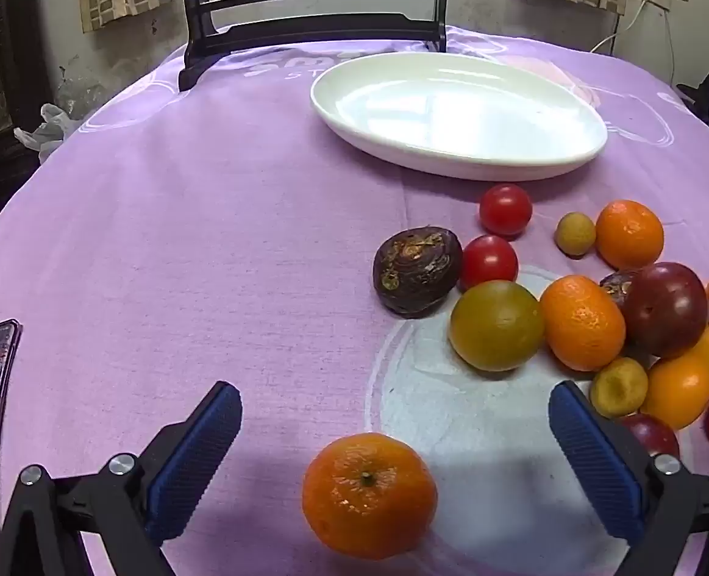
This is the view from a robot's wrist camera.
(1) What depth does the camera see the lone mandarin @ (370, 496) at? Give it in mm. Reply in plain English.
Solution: 97 millimetres from the camera.
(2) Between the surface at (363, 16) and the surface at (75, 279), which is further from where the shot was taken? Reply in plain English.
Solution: The surface at (363, 16) is more distant.
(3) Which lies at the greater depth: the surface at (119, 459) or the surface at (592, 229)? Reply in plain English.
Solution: The surface at (592, 229) lies farther out.
